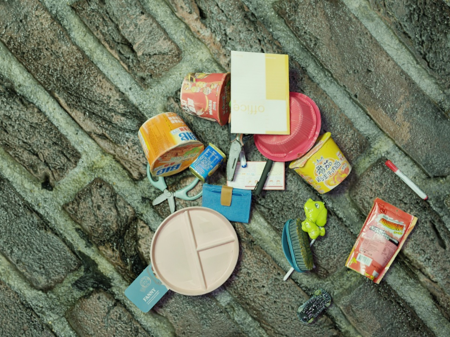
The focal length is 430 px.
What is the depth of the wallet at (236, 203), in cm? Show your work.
Edges: (202, 199), (250, 207)
Physical size ≈ 13.1 cm
Size in pixels = sqrt((250 - 202)^2 + (207 - 199)^2) = 49 px
Distance from the camera = focal length * physical size / size in pixels = 430 * 13.1 / 49 = 115.0 cm
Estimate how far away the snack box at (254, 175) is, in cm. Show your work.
Edges: (226, 181), (284, 182)
Physical size ≈ 15.7 cm
Size in pixels = sqrt((284 - 226)^2 + (182 - 181)^2) = 58 px
Distance from the camera = focal length * physical size / size in pixels = 430 * 15.7 / 58 = 116.4 cm
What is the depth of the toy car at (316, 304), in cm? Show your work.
Edges: (300, 320), (328, 292)
Physical size ≈ 10.7 cm
Size in pixels = sqrt((328 - 300)^2 + (320 - 292)^2) = 40 px
Distance from the camera = focal length * physical size / size in pixels = 430 * 10.7 / 40 = 115.0 cm
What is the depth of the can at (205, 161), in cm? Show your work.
Edges: (219, 149), (195, 176)
Physical size ≈ 9.3 cm
Size in pixels = sqrt((219 - 195)^2 + (176 - 149)^2) = 36 px
Distance from the camera = focal length * physical size / size in pixels = 430 * 9.3 / 36 = 111.1 cm
